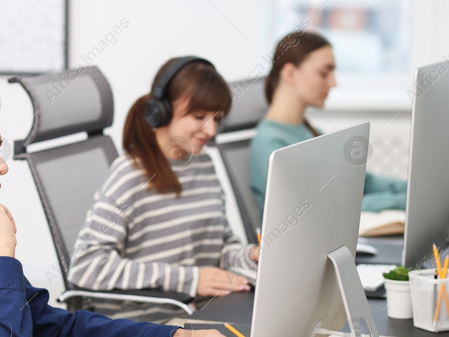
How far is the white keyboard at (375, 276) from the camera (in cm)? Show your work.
Edge pixels: (356, 267), (396, 267)
Actual span: about 7.1 cm
Apparent span = 396 - 356 = 40 px
Focal length: about 1820 px
Distance = focal length * actual span / apparent span = 1820 * 7.1 / 40 = 323.1 cm
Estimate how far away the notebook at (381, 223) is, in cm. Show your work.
Edge pixels: (359, 224), (404, 221)
Actual span: about 9.2 cm
Apparent span = sqrt((404 - 359)^2 + (224 - 221)^2) = 45 px
Distance = focal length * actual span / apparent span = 1820 * 9.2 / 45 = 372.1 cm
